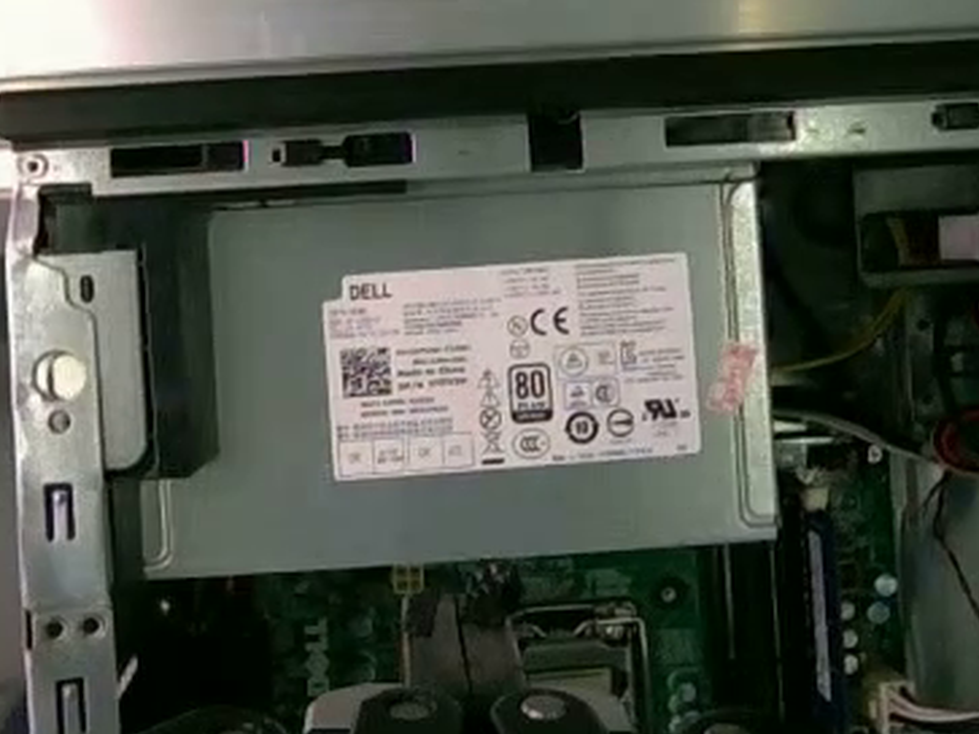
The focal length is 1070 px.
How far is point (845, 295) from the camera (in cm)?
37.4
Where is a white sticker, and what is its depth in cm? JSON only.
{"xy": [511, 365], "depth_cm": 22.4}
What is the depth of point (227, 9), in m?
0.383
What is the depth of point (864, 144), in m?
0.218
